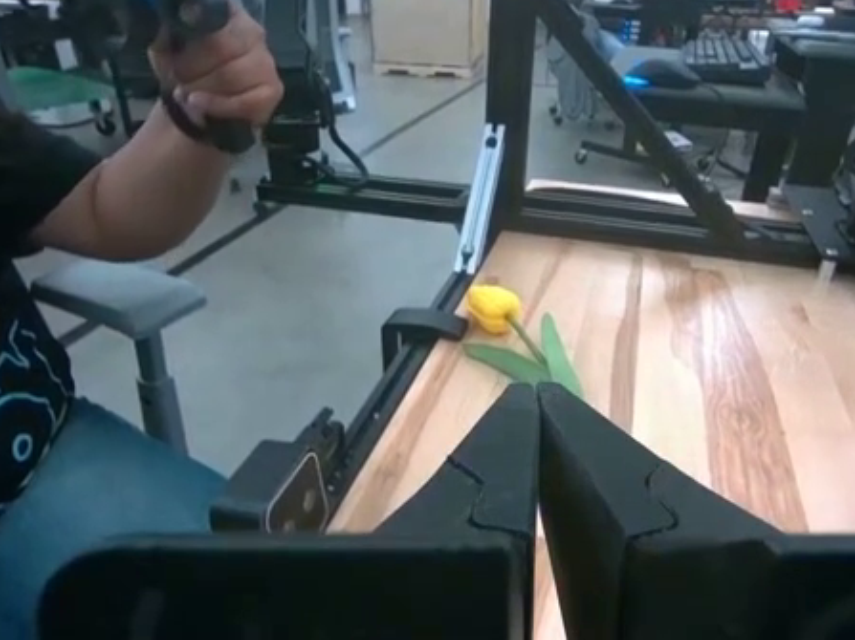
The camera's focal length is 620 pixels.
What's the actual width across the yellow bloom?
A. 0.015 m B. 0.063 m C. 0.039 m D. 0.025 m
C. 0.039 m

